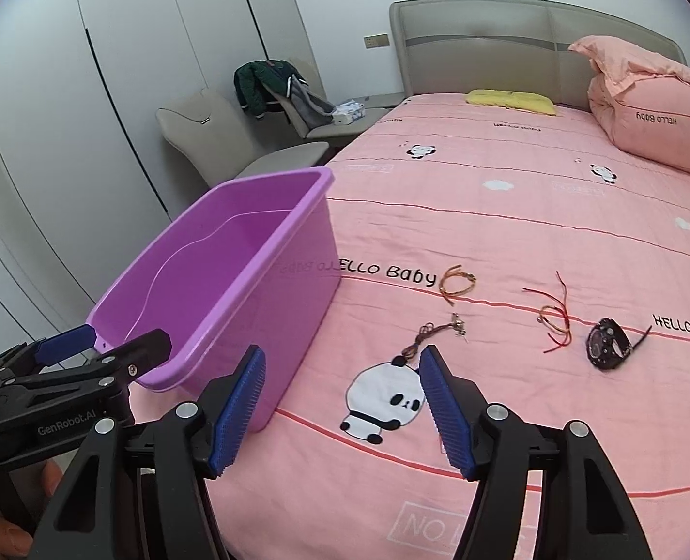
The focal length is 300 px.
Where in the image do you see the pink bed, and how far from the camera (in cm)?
(534, 195), 56.4 cm

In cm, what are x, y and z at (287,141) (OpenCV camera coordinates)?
(-36.2, -87.8, 170.9)

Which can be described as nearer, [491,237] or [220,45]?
[491,237]

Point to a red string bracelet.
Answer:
(553, 316)

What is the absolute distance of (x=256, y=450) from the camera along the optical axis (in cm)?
30.9

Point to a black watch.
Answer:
(606, 340)

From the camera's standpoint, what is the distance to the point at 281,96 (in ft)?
4.108

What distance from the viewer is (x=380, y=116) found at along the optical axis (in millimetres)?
1325

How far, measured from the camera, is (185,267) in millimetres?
437

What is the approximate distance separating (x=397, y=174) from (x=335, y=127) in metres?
0.787

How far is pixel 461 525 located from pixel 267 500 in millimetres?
211

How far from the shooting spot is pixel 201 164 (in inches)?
40.24

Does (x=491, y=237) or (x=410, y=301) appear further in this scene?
(x=491, y=237)

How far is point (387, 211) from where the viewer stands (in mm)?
621

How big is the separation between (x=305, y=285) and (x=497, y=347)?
0.261 m

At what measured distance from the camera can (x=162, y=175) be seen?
105.7cm

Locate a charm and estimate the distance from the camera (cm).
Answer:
(432,330), 38.1 cm

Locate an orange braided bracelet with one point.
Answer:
(456, 282)

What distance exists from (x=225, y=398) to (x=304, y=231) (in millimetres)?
286

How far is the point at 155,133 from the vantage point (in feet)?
3.171

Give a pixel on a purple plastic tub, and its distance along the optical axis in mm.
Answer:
[293,263], 337 mm

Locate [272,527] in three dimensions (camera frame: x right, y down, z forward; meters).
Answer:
(-0.079, 0.270, 0.233)
